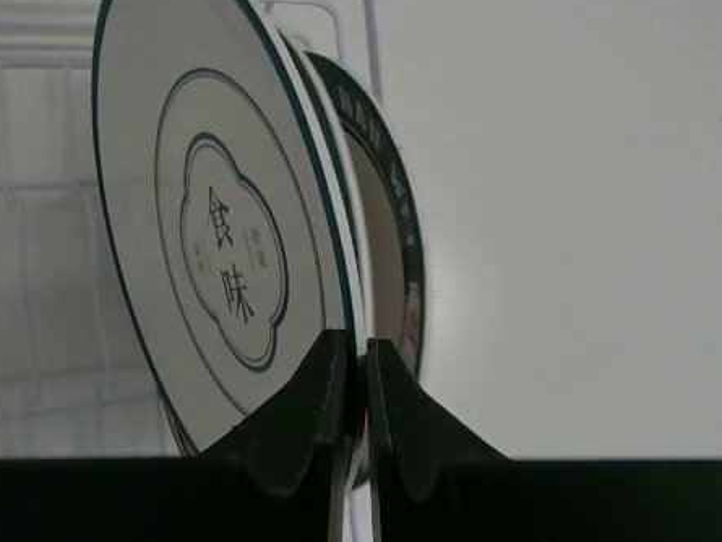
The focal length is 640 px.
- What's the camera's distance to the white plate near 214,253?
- 20 cm
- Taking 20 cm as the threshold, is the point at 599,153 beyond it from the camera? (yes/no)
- yes
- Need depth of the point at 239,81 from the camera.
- 15 cm
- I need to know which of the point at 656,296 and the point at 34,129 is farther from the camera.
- the point at 656,296
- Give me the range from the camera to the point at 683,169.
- 46 cm
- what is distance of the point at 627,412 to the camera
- 44 cm
